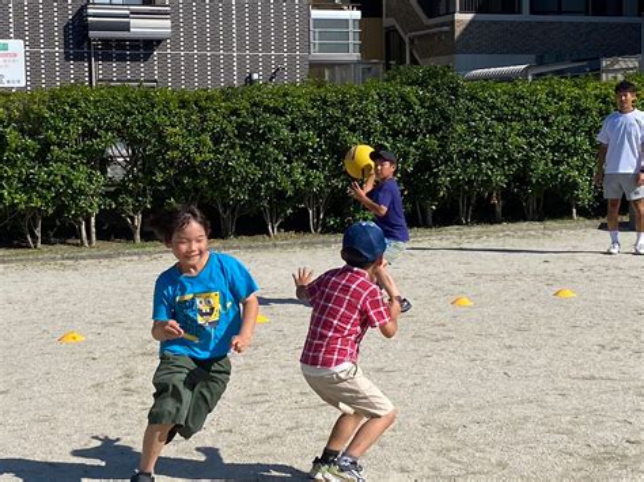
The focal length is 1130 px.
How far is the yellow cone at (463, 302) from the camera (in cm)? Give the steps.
Endpoints: (451, 302), (472, 302)
True size ≈ 18.5 cm
Size in the image = 472 - 451 = 21 px
Depth = focal length × true size / size in the image = 1130 × 18.5 / 21 = 995.5 cm
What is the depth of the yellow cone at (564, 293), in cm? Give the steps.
Endpoints: (553, 294), (575, 294)
True size ≈ 20.0 cm
Size in the image = 575 - 553 = 22 px
Depth = focal length × true size / size in the image = 1130 × 20.0 / 22 = 1027.3 cm
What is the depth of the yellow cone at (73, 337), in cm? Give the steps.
Endpoints: (58, 339), (85, 337)
True size ≈ 20.7 cm
Size in the image = √((85 - 58)² + (339 - 337)²) = 27 px
Depth = focal length × true size / size in the image = 1130 × 20.7 / 27 = 866.3 cm
